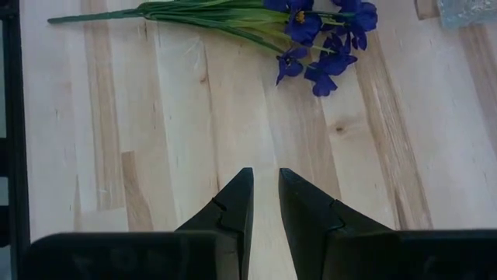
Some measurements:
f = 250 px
- Going sideways from the left border of the picture to the green stem located at x=123, y=14, would the path cross the purple bloom located at x=290, y=66's horizontal position?
- no
- Suppose the gripper grabbed at its current spot and missed the green stem located at x=123, y=14; from the camera's view, was the miss to the left or right of the green stem located at x=123, y=14?
- right
- A scanner reads this picture one horizontal line at a time, beginning with the top line. Which of the green stem located at x=123, y=14 or the purple bloom located at x=290, y=66 does it reach first?
- the green stem
- If you rotated this photo by 180 degrees, would the green stem located at x=123, y=14 be the lower of the two, compared with the purple bloom located at x=290, y=66?
- yes
